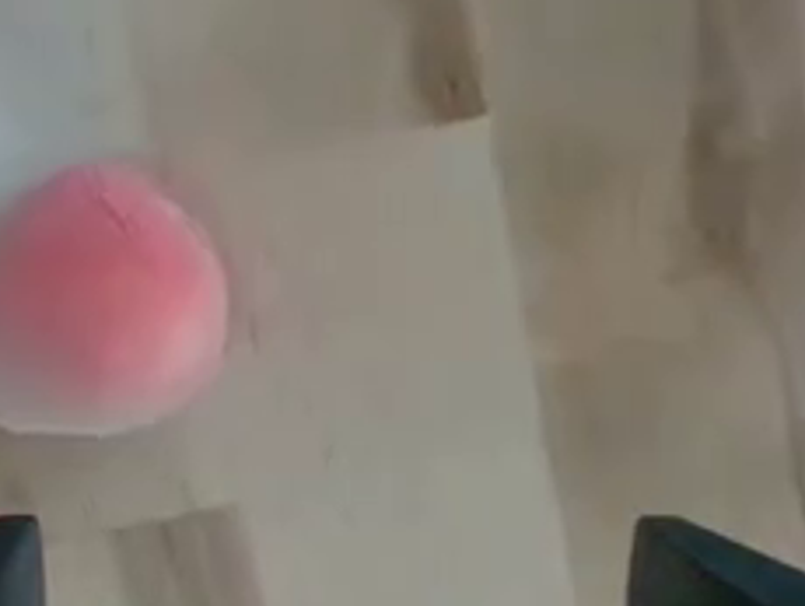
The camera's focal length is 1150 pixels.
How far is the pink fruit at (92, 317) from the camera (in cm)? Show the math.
Physical span ≈ 3.5 cm
Endpoints: (92, 166), (92, 436)
Apparent span = 436 − 166 = 270 px
Depth = focal length × physical span ÷ apparent span = 1150 × 3.5 ÷ 270 = 14.9 cm
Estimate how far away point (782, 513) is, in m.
0.17
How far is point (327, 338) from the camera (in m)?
0.15
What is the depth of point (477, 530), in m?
0.16
